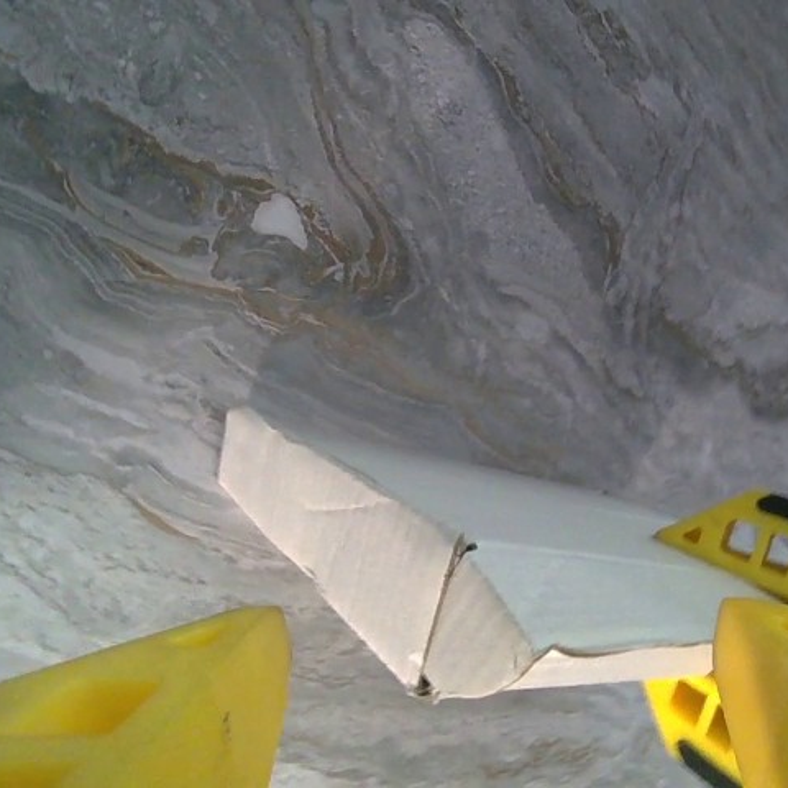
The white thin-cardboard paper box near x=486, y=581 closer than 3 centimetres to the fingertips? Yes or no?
yes

